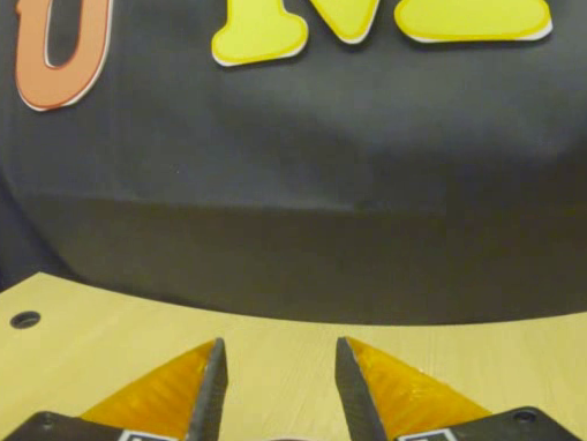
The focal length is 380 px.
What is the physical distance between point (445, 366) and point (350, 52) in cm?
34.5

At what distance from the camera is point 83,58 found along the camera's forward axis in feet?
1.227

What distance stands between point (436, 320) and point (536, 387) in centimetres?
14.3

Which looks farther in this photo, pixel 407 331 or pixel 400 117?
pixel 407 331

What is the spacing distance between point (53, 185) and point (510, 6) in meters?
0.603

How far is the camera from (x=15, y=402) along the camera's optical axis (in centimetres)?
24.7

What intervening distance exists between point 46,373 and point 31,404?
56 millimetres

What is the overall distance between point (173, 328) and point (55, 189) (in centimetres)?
28.2

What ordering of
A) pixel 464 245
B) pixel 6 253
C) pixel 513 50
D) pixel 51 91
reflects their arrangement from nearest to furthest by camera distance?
pixel 513 50 < pixel 464 245 < pixel 51 91 < pixel 6 253

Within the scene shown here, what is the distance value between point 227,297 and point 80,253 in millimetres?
244

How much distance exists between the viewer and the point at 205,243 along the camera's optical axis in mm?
405

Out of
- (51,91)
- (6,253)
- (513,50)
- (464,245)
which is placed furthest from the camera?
(6,253)

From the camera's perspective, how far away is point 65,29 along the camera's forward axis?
372 mm

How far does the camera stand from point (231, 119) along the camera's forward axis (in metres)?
0.343

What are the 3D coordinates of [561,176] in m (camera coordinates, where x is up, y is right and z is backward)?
(0.037, 0.241, -0.267)

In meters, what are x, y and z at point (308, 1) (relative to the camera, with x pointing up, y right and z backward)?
(0.225, 0.015, -0.284)

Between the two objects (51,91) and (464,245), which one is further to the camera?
(51,91)

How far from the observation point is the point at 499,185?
0.951 feet

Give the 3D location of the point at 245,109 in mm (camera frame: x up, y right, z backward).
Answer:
(119, -46, -335)

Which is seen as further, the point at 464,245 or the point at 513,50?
the point at 464,245

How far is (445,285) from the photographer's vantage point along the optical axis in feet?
1.130

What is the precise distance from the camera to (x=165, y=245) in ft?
1.395

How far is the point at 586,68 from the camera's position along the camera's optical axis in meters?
0.221
